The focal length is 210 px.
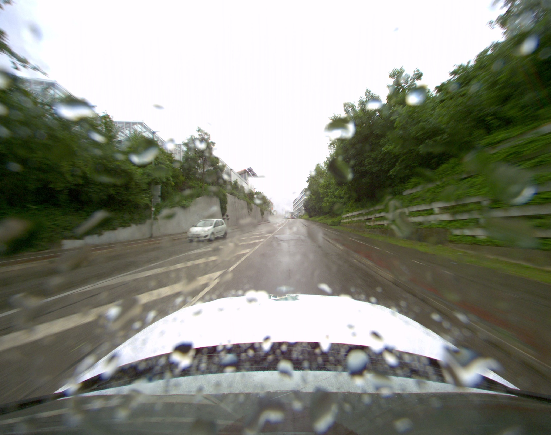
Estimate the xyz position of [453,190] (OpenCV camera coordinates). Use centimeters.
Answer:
(729, -105, 862)

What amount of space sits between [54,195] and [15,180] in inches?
62.8

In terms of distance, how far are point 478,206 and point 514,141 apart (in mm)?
2235

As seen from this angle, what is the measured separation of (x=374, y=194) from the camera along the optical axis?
19.4 meters

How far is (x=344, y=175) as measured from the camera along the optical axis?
59.3ft

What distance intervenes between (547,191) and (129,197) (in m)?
18.5

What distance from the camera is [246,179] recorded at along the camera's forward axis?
56.6 meters

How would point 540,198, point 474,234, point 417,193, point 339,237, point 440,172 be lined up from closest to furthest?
point 540,198, point 474,234, point 440,172, point 417,193, point 339,237

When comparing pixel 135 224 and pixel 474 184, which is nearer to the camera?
pixel 474 184

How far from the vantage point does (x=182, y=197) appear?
21.7 meters

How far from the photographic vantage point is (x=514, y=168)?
6.43m

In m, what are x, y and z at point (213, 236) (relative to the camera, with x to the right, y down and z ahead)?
(-4.45, 1.34, 13.93)

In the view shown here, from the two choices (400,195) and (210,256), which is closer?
(210,256)

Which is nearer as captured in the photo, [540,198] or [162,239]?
[540,198]

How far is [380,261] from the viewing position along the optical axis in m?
6.15

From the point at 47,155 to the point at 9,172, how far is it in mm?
1948

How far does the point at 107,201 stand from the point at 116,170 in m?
2.35

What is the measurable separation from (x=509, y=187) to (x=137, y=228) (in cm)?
1914

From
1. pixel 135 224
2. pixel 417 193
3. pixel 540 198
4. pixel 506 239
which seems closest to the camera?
pixel 540 198

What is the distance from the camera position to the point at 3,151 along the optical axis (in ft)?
26.2

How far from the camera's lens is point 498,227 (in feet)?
20.8

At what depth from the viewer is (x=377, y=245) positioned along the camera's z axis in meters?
9.26

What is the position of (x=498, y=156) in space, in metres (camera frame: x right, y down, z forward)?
(7.11, -1.92, 6.68)
